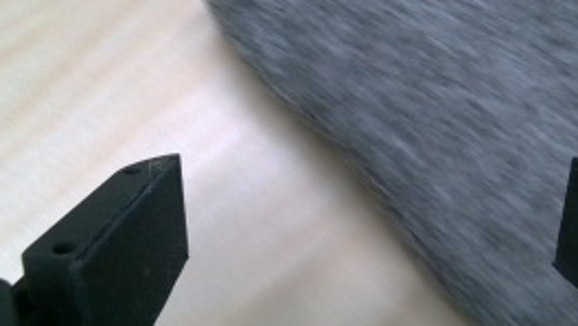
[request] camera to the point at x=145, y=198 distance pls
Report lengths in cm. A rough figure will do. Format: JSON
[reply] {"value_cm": 8}
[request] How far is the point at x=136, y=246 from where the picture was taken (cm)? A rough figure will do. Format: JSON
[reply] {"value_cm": 8}
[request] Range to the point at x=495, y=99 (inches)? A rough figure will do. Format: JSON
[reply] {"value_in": 6}
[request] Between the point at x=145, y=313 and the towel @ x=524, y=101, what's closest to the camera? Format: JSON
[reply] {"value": "point at x=145, y=313"}
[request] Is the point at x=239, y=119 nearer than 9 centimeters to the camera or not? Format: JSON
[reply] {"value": false}
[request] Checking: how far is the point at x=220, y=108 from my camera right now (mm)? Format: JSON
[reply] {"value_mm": 158}
